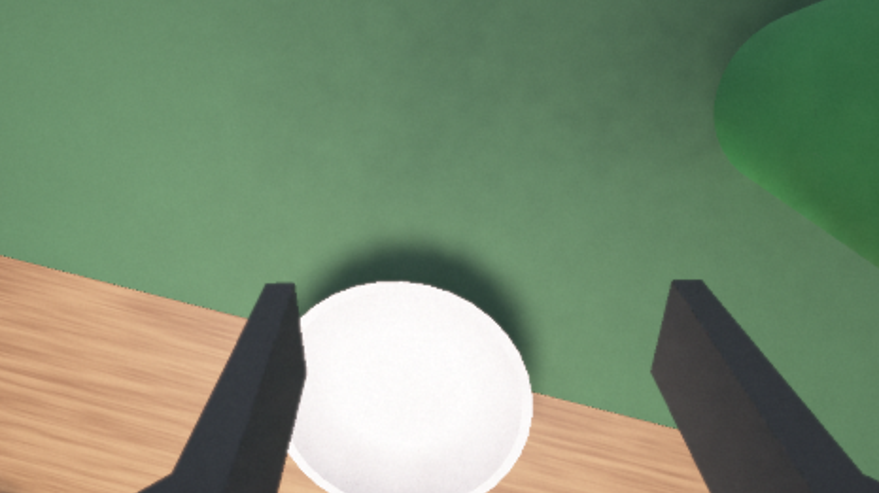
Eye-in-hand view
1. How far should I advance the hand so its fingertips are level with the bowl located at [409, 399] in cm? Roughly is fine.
around 5cm
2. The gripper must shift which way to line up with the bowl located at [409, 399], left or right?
left
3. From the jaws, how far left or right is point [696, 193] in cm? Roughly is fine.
7cm right
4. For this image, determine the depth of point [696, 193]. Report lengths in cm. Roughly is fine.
around 17cm
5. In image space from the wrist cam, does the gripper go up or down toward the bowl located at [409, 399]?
down
